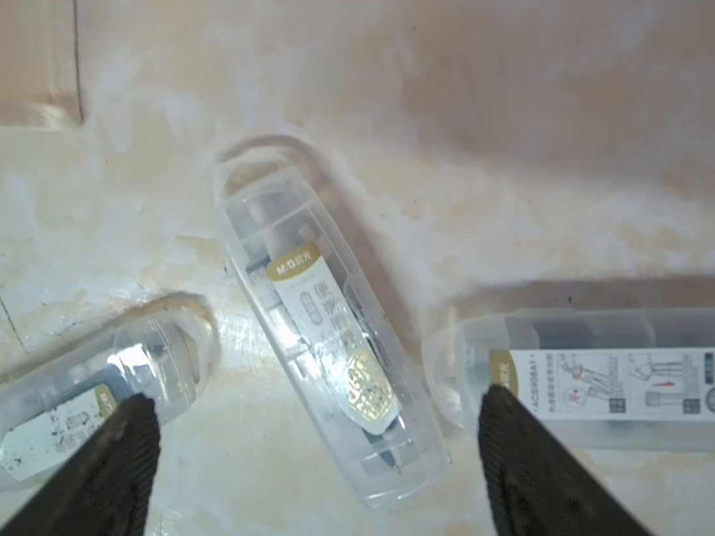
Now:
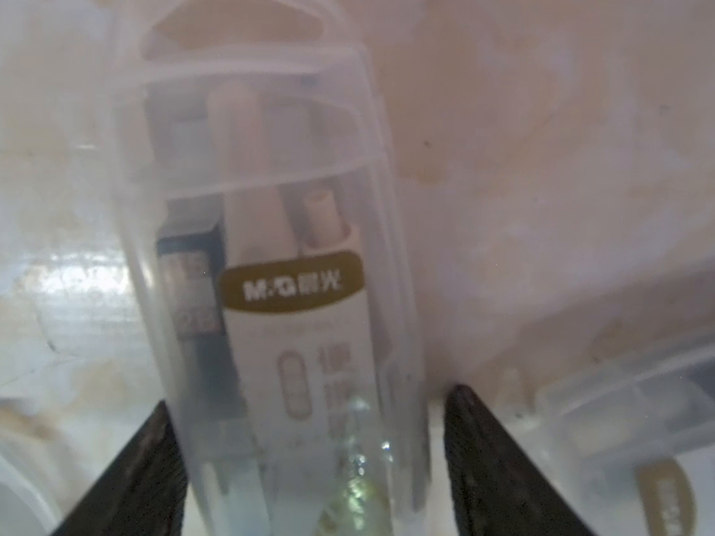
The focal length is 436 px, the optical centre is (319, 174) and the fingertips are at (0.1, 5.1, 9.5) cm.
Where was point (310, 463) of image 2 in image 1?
[331, 345]
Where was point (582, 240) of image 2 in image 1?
[488, 260]
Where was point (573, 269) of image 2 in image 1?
[483, 274]
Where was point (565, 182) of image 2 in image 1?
[480, 230]
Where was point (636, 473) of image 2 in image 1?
[489, 354]
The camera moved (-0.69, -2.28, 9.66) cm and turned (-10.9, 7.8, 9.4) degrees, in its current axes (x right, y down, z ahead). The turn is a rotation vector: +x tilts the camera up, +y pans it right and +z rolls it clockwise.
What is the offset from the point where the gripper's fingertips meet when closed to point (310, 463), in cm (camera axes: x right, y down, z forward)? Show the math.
Same point in image 1: (331, 345)
Lens distortion: small
Corrected for the turn = (331, 345) rotated by (10.9, -7.8, -9.4) degrees = (292, 256)
Parallax in y = 256 - 463 = -207 px
Pixels from centre = 256 - 174 = 82 px
Depth = (focal length · move down - pixels from centre · move ahead) / parallax = (436 · (-2.28) - 82 · 9.66) / (-207) = (-994.08 - 792.12) / (-207) = -1786.2 / (-207) = 8.6 cm
Right of the camera ≈ -0.2 cm
Down from the camera ≈ 5.4 cm
From the fingertips = (right, down, depth) - fingertips = (-0.2, 5.4, 8.6) - (0.1, 5.1, 9.5) = (-0.3, 0.3, -0.9) cm
Between the fingers? yes
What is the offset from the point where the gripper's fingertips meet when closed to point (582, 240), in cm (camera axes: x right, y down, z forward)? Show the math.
Same point in image 1: (488, 260)
Lens distortion: small
Corrected for the turn = (488, 260) rotated by (10.9, -7.8, -9.4) degrees = (426, 152)
Parallax in x = 426 - 582 = -156 px
Pixels from centre = 426 - 319 = 107 px
Depth = (focal length · move right - pixels from centre · move ahead) / parallax = (436 · (-0.69) - 107 · 9.66) / (-156) = (-300.84 - 1033.62) / (-156) = -1334.46 / (-156) = 8.6 cm
Right of the camera = (x - centre x) · depth / focal length = (582 - 319) · 8.6 / 436 = 5.2 cm
Down from the camera = (y - centre y) · depth / focal length = (240 - 174) · 8.6 / 436 = 1.3 cm
From the fingertips = (right, down, depth) - fingertips = (5.2, 1.3, 8.6) - (0.1, 5.1, 9.5) = (5.1, -3.8, -0.9) cm
Between the fingers? no
